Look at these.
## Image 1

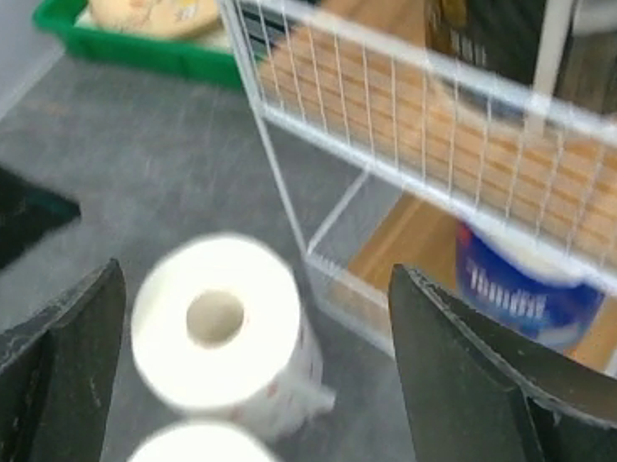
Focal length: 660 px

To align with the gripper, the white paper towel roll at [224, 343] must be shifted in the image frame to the right.
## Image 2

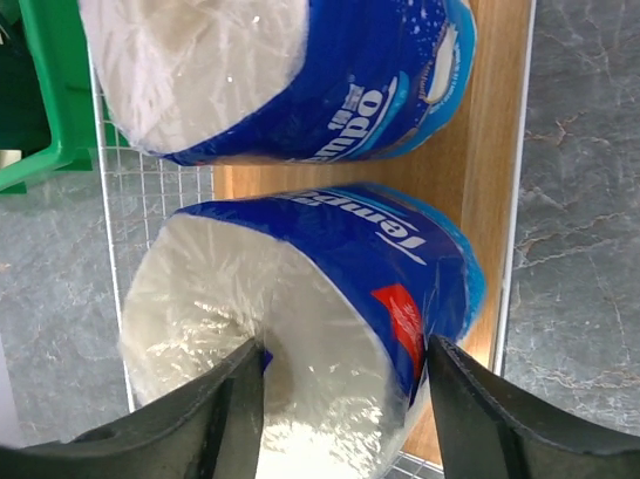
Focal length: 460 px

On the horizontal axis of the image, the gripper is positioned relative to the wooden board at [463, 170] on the left.
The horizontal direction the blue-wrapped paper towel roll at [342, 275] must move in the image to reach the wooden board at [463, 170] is right.
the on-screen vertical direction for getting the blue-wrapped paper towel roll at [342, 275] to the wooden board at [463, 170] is up
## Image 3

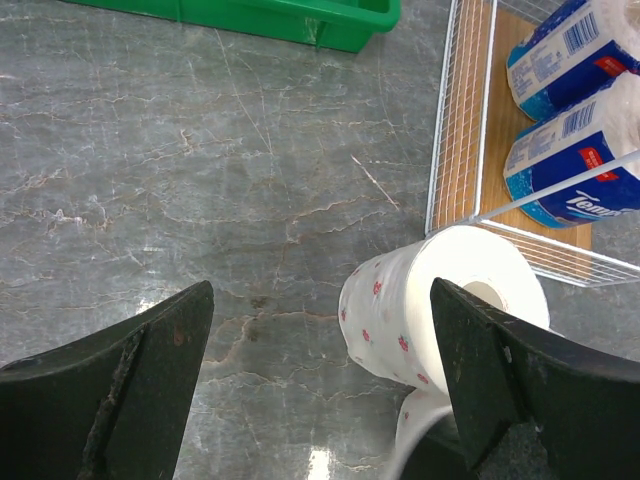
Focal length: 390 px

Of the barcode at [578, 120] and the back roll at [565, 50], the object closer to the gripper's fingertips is the barcode.
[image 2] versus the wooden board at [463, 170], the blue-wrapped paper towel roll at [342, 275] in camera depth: closer
